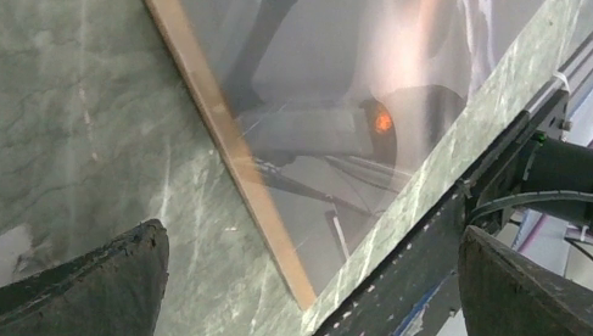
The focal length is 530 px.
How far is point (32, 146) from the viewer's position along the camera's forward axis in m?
0.131

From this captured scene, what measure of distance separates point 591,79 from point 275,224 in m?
0.504

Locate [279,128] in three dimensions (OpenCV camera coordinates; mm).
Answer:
(-6, -15, 194)

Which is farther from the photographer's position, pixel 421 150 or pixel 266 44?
pixel 421 150

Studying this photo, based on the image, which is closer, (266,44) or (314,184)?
(266,44)

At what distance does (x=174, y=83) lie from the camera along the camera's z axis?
15.6 cm

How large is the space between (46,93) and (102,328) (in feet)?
0.190

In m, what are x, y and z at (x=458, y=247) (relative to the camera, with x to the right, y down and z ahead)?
(0.120, 0.059, 0.382)

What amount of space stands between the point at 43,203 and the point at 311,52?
4.09 inches

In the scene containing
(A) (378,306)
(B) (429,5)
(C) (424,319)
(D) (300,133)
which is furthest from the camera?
(C) (424,319)

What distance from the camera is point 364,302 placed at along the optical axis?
0.955 ft

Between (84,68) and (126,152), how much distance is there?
0.086 ft

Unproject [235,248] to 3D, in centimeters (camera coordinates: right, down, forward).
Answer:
(-2.2, 3.0, 19.7)

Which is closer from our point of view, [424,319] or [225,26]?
[225,26]

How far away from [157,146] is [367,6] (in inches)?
4.15

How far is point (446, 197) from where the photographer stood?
0.349 meters

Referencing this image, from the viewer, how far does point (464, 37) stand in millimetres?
288

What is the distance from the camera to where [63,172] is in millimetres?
139

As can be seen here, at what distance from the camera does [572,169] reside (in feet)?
1.294

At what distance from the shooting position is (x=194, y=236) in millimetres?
180

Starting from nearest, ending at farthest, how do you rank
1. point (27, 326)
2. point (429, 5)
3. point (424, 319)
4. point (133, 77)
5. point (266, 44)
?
point (27, 326), point (133, 77), point (266, 44), point (429, 5), point (424, 319)

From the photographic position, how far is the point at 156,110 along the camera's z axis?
15.4cm

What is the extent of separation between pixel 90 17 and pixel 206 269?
94 mm
